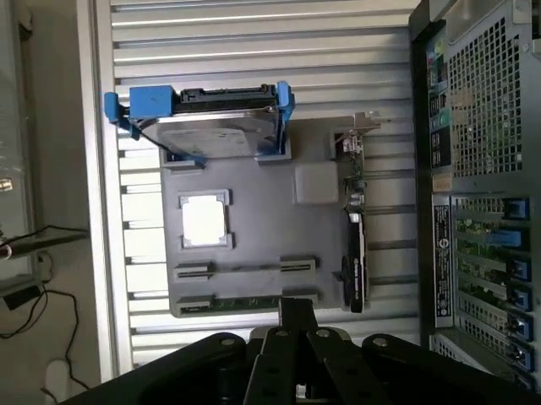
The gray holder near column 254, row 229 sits 36.0 cm from the camera.
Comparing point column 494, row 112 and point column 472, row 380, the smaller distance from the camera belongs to point column 472, row 380.
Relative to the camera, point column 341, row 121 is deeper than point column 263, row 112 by 14.5 cm.
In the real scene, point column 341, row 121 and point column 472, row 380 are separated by 31.4 cm, point to point.
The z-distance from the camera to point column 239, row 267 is 36.0 cm.
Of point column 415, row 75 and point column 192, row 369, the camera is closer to point column 192, row 369.
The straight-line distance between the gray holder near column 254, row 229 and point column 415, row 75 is 23.6 cm.
